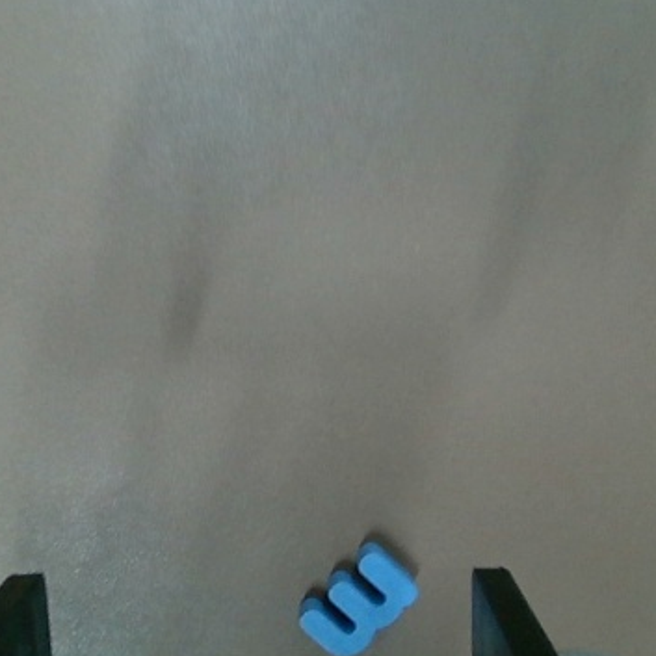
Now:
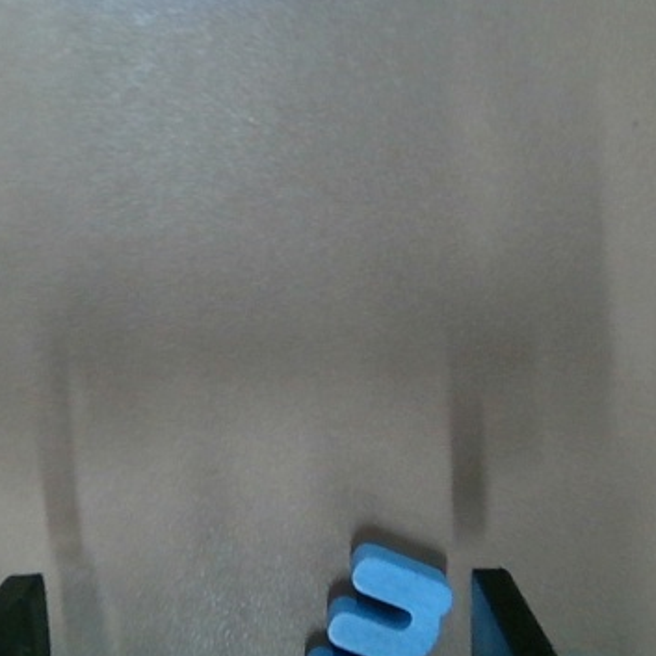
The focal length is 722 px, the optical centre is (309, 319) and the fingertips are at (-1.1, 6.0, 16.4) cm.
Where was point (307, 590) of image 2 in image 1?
[313, 556]
